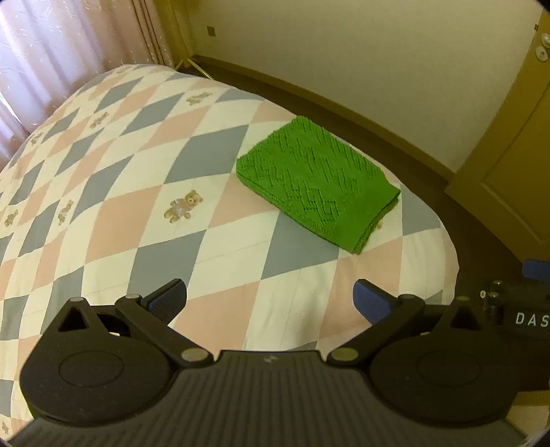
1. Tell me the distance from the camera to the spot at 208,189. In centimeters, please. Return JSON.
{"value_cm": 49.6}
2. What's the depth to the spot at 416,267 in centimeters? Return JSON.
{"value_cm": 41.6}
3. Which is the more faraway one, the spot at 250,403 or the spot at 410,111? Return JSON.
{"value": "spot at 410,111"}
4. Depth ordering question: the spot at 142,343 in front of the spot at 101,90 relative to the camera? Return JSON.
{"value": true}
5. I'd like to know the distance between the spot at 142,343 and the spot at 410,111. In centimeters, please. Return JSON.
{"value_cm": 139.8}
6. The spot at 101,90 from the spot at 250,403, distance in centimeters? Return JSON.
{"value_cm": 112.4}
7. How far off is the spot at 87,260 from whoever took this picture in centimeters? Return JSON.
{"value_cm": 41.9}
